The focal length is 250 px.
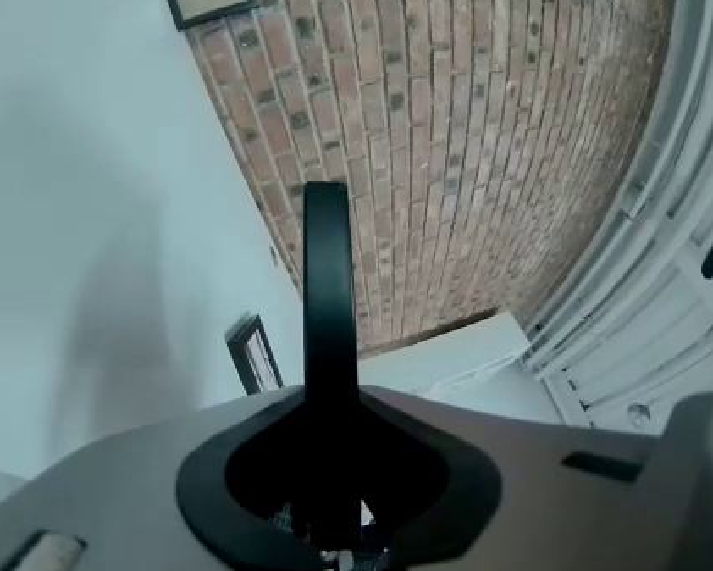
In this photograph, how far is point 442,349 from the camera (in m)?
1.515

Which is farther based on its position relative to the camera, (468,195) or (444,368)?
(444,368)

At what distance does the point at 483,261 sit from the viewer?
46.35 inches

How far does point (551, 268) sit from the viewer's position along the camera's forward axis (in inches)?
59.21

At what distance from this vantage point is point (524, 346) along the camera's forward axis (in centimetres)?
146.8

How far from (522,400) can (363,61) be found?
10.059 feet

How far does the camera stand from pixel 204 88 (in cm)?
36.7

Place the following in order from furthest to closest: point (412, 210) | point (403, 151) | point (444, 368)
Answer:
point (444, 368)
point (412, 210)
point (403, 151)

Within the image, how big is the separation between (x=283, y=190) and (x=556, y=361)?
2572 millimetres

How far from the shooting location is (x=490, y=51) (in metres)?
0.457

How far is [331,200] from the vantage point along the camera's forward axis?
9.3 centimetres

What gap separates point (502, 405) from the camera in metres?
2.348

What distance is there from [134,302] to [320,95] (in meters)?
0.543

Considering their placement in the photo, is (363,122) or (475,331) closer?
(363,122)

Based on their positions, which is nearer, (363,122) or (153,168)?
(153,168)

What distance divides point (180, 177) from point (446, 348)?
155.9cm

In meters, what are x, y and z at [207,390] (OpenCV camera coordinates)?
(-0.149, 0.111, 0.229)

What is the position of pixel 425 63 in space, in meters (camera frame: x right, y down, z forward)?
(0.175, -0.503, 0.461)

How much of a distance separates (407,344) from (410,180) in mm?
1248

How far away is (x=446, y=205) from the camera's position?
833 mm

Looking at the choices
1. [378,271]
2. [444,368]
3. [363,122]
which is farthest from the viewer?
[444,368]

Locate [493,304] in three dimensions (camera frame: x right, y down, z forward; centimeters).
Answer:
(90.6, 13.3, 162.3)

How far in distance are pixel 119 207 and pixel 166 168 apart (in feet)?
0.366
